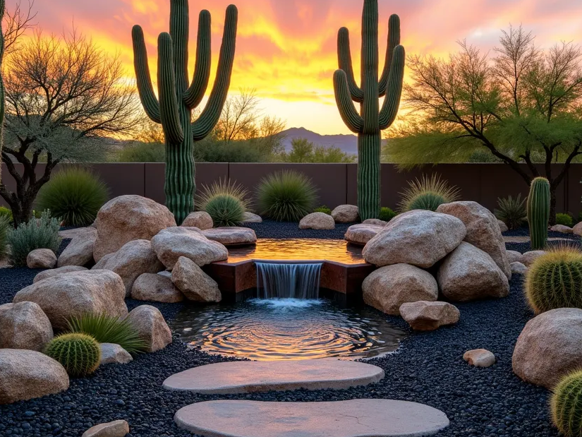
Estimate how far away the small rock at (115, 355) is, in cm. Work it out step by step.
Endpoints: (100, 359), (132, 358)
True span: about 27.8 cm
Span in the image = sqrt((132 - 100)^2 + (359 - 358)^2) = 32 px
Focal length: about 610 px
Distance = focal length * true span / span in the image = 610 * 27.8 / 32 = 529.9 cm
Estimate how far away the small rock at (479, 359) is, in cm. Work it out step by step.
Endpoints: (462, 358), (495, 358)
True span: about 29.1 cm
Span in the image = 495 - 462 = 33 px
Distance = focal length * true span / span in the image = 610 * 29.1 / 33 = 537.9 cm
